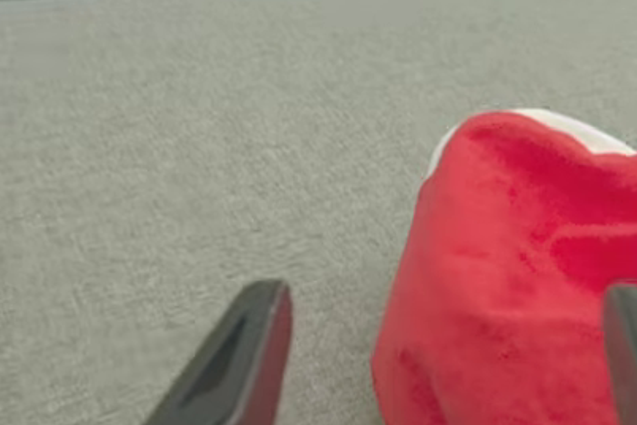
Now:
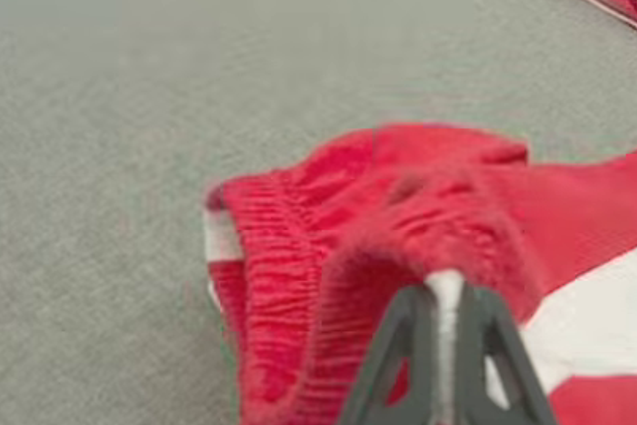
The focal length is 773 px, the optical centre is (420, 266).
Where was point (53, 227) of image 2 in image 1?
[194, 112]
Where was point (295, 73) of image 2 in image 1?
[458, 42]
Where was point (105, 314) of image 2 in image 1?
[216, 180]
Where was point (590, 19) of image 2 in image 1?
out of view
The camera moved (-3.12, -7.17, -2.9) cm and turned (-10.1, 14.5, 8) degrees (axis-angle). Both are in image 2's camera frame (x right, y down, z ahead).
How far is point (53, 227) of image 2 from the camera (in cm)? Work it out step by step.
Match in image 1: (194, 112)
Lens distortion: small
With the camera's turn undone = (194, 112) rotated by (10.1, -14.5, -8) degrees = (-95, -11)
Disparity in y = -11 - 227 = -238 px
Pixels from centre = -11 - 266 = -277 px
Depth = (focal length * move down - pixels from centre * move ahead) / disparity = (773 * (-7.17) - (-277) * (-2.9)) / (-238) = (-5542.41 - 803.3) / (-238) = -6345.71 / (-238) = 26.7 cm
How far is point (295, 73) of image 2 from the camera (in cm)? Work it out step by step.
Match in image 1: (458, 42)
Lens distortion: small
With the camera's turn undone = (458, 42) rotated by (10.1, -14.5, -8) degrees = (210, -113)
Disparity in y = -113 - 73 = -186 px
Pixels from centre = -113 - 266 = -379 px
Depth = (focal length * move down - pixels from centre * move ahead) / disparity = (773 * (-7.17) - (-379) * (-2.9)) / (-186) = (-5542.41 - 1099.1) / (-186) = -6641.51 / (-186) = 35.7 cm
